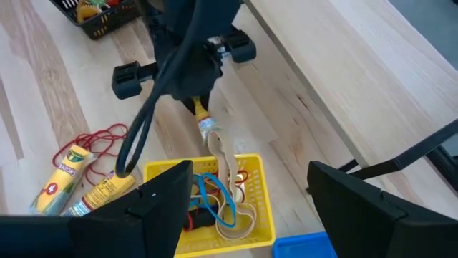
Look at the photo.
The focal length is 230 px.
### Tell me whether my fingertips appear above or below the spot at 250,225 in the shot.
In the shot, the fingertips are above the spot at 250,225.

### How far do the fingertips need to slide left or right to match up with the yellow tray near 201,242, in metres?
About 0.047 m left.

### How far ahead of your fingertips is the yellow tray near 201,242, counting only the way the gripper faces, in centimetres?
13.3 cm or so.

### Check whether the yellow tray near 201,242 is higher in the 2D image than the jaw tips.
No.

